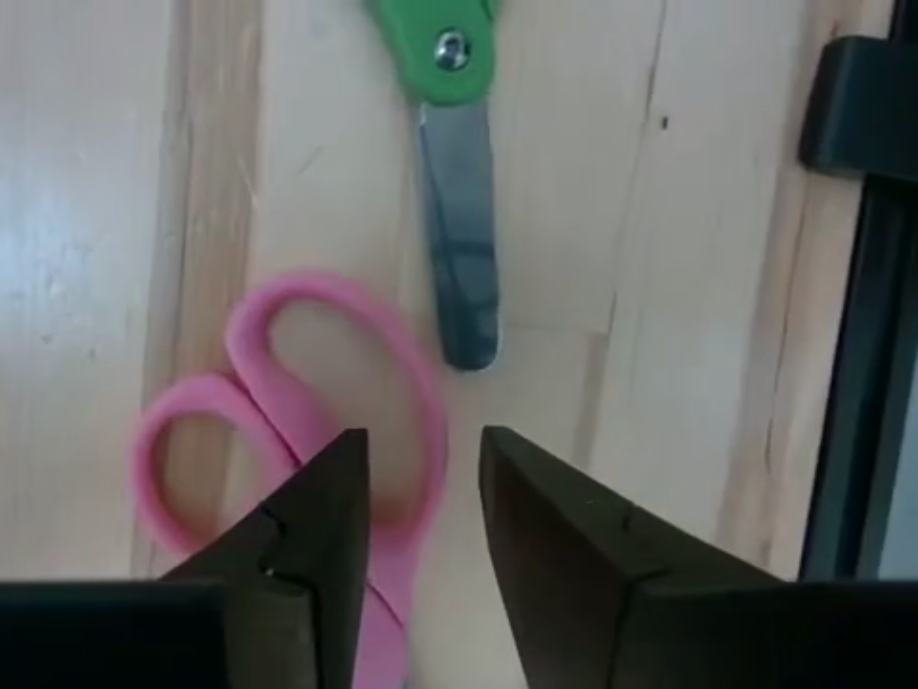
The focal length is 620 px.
If the green-handled scissors seen at (452, 146) were pushed straight away from the pink scissors seen at (264, 400), which way would it move from the camera's view, left or right? right
In top-left-origin pixel coordinates, is the y of the pink scissors seen at (264, 400) minus the y of the green-handled scissors seen at (452, 146) negative or positive? positive
Which horizontal direction in the camera image points from the green-handled scissors seen at (452, 146) toward the pink scissors seen at (264, 400): left or right? left
